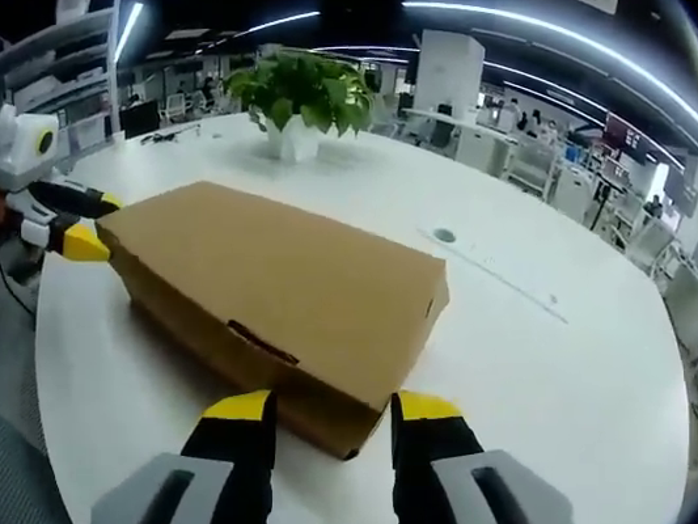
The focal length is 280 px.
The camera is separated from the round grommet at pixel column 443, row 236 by 44cm.
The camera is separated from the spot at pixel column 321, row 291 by 15cm.
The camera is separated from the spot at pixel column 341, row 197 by 52cm.
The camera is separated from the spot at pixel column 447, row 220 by 49cm.
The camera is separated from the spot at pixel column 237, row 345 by 13cm.
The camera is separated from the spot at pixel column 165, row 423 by 16cm.
